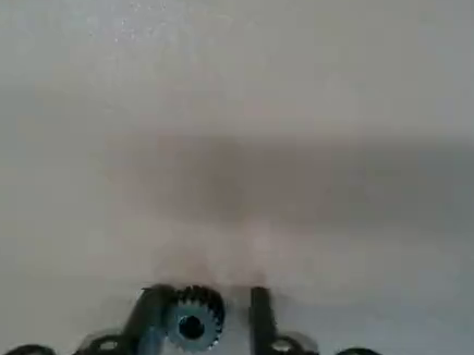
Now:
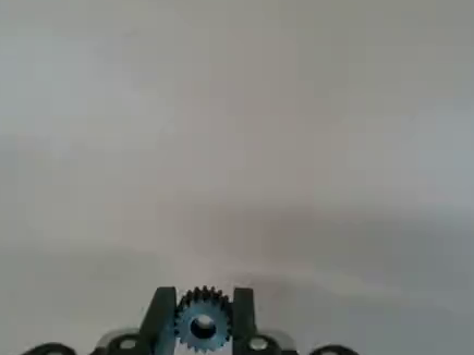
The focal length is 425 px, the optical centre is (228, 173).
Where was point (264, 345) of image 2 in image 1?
on the gripper
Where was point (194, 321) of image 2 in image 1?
moved
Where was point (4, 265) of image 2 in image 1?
[240, 82]
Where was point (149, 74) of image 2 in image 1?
out of view
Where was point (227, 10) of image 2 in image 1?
out of view
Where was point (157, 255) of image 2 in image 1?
out of view
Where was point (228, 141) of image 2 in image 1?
out of view
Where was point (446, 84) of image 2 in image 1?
out of view
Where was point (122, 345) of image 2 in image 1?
on the gripper
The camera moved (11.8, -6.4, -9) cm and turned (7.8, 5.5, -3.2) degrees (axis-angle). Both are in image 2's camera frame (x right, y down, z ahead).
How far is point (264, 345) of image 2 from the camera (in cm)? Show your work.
In image 1: it moves with the camera, so can't triangulate
Depth by eye ≈ 10.7 cm
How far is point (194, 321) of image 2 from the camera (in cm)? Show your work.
In image 1: it moved, so can't triangulate
Depth by eye ≈ 15.0 cm
